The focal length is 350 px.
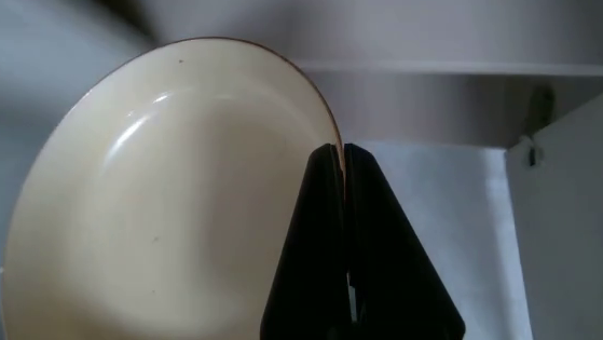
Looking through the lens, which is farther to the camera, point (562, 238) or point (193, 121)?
point (562, 238)

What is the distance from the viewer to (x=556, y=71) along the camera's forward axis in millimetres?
270

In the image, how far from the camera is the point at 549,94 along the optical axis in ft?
1.341

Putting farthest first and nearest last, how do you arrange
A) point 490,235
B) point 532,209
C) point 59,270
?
point 490,235
point 532,209
point 59,270

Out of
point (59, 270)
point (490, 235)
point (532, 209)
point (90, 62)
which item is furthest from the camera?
point (490, 235)

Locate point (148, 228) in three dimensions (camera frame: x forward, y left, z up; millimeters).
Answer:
(155, 65, -25)

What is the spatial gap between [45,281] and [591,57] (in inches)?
14.30

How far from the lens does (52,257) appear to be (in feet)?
0.477

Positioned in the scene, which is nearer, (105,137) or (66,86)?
(105,137)

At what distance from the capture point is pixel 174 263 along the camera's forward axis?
0.150 metres

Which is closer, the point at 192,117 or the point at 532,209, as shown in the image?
the point at 192,117

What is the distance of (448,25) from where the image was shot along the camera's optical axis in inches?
11.54

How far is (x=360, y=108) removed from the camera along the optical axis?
585mm

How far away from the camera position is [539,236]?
42.6 centimetres

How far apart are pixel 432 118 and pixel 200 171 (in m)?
0.477

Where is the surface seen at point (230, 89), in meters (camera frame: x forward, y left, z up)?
(0.155, 0.031, 0.035)

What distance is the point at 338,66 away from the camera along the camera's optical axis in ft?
1.046

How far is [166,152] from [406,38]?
23.2cm

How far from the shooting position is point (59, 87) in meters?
0.410

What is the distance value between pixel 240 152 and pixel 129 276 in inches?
2.68

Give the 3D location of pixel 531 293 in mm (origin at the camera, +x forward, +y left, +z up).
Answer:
(465, -308, -165)

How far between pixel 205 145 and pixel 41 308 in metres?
0.085

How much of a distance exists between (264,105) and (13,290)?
4.52 inches
